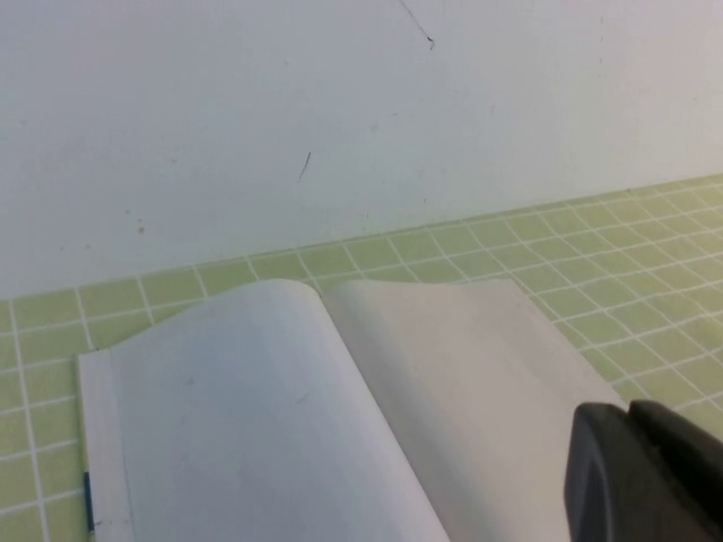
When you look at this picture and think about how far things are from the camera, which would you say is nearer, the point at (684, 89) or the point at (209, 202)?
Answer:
point at (209, 202)
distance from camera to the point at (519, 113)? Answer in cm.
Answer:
67.3
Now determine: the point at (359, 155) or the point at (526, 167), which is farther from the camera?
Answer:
point at (526, 167)
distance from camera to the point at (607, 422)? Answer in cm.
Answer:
10.1
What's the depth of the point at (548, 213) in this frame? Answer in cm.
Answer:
83.1
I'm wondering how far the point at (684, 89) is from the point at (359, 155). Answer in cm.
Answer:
40.4
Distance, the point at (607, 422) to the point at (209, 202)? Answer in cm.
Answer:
50.5
